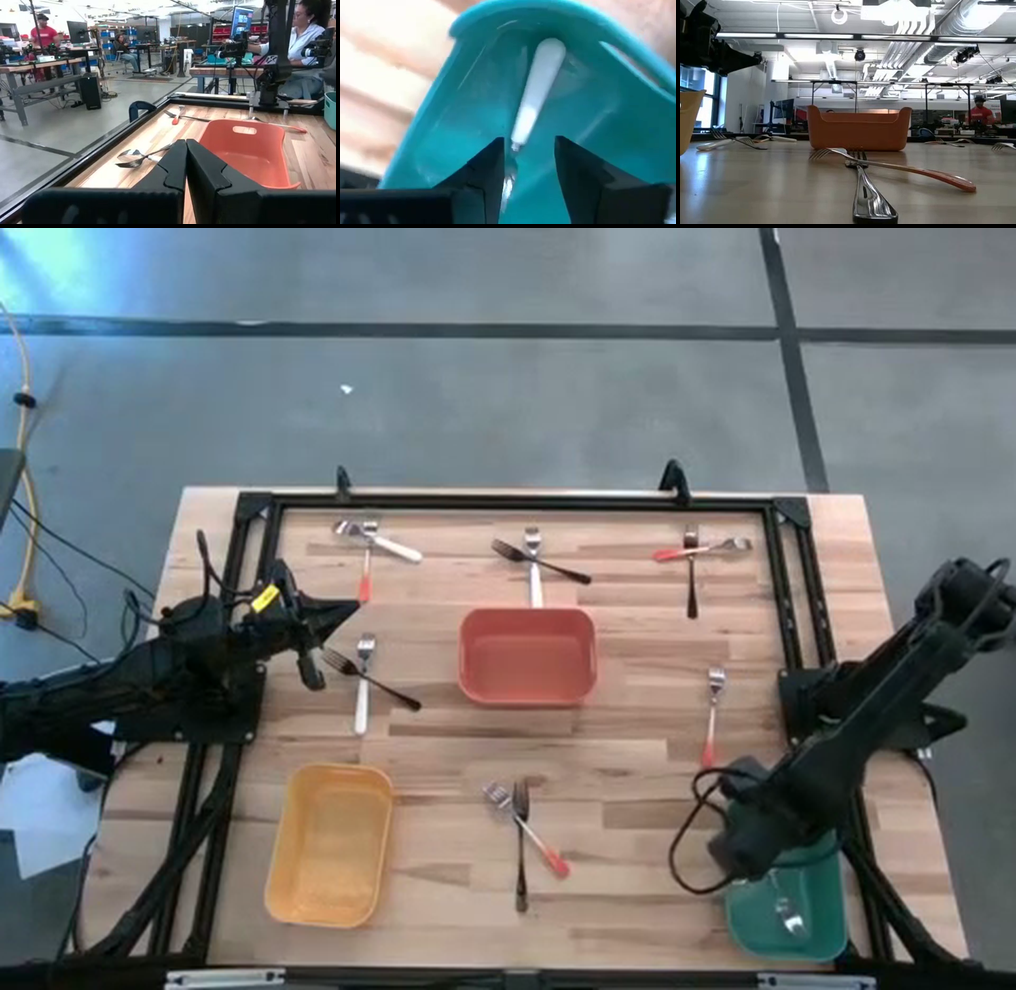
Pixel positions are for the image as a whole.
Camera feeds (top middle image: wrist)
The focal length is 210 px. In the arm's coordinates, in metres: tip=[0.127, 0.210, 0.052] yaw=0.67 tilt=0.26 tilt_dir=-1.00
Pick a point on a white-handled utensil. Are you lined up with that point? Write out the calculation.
White-handled utensil: pixel (535, 85)
Where the gripper would land: (527, 94)
Gap right in the picture ≈ 0.005 m
Gap up in the picture ≈ 0.008 m
Picture right, in the arm's axes = (cos(yaw), sin(yaw)) = (cos(0.67), sin(0.67)) = (0.784, 0.621)
Picture up, in the arm's axes = (-sin(yaw), cos(yaw)) = (-0.621, 0.784)
Move = gap right × picture right + gap up × picture up = 0.005 × (0.784, 0.621) + 0.008 × (-0.621, 0.784) = (-0.001, 0.009) m
New position = tip + move = (0.127, 0.210) + (-0.001, 0.009) = (0.126, 0.219) m
Distance to move = √((-0.001)² + 0.009²) = 0.009 m
Lined up (within 0.02 m)? 0.009 < 0.02, so yes
